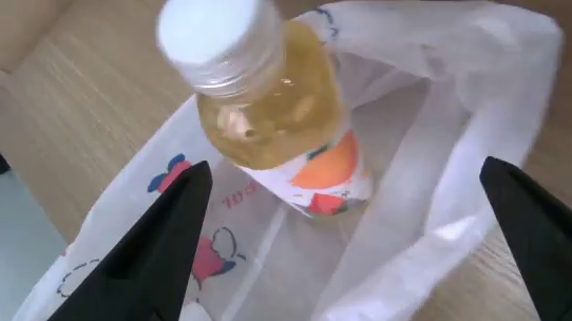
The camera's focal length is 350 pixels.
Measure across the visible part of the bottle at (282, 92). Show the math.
True size ~ 5.5 cm
Endpoints: (207, 134), (332, 66)
Size in the image = sqrt((332 - 207)**2 + (134 - 66)**2) = 142 px
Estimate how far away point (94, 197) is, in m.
0.337
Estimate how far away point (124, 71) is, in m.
0.385
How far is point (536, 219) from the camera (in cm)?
9.0
